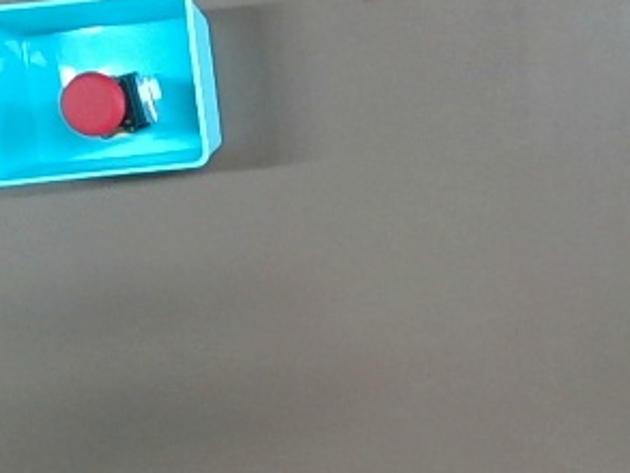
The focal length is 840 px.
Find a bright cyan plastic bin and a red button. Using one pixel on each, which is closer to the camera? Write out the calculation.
Bright cyan plastic bin: pixel (18, 48), depth ≈ 55.6 cm
Red button: pixel (95, 99), depth ≈ 49.7 cm
Depths: 49.7 < 55.6
Closer to the camera: red button
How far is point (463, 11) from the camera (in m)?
0.568
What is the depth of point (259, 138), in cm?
57.8
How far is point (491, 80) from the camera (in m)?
0.573
